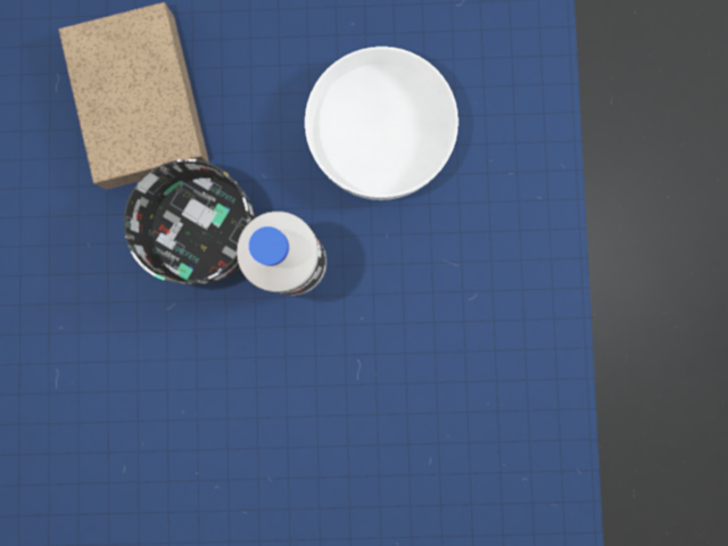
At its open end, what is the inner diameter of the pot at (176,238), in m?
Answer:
0.111 m
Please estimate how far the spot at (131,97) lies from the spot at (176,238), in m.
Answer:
0.144 m
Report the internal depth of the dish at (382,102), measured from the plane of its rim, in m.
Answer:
0.030 m
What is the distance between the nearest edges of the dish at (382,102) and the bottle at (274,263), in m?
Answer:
0.052 m
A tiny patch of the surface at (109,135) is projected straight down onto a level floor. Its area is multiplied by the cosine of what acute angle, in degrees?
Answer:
0 degrees
